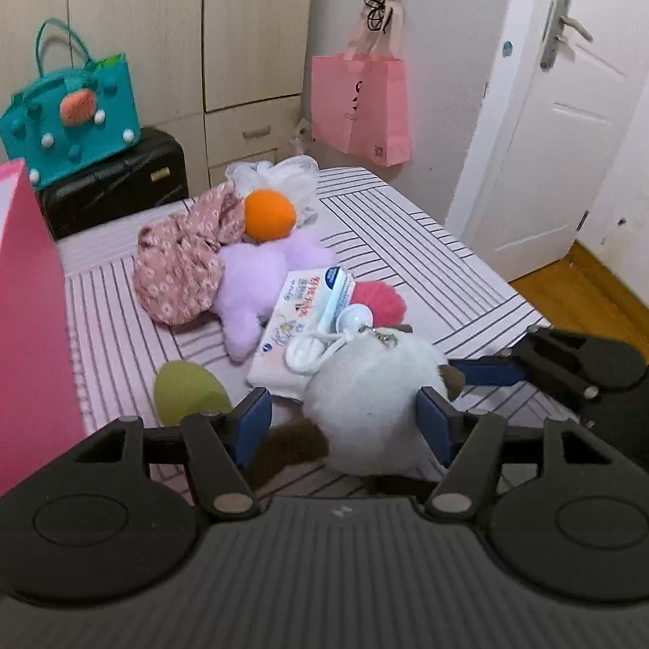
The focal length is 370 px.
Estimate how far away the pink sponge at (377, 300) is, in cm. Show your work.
Actual span ≈ 3.8 cm
Edge pixels: (359, 281), (400, 323)
Span in pixels = √((400 − 359)² + (323 − 281)²) = 59 px
Distance from the camera = focal length × actual span ÷ span in pixels = 370 × 3.8 ÷ 59 = 23.8 cm
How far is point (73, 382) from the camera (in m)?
0.20
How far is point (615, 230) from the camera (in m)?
1.26
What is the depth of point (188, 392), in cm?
17.6
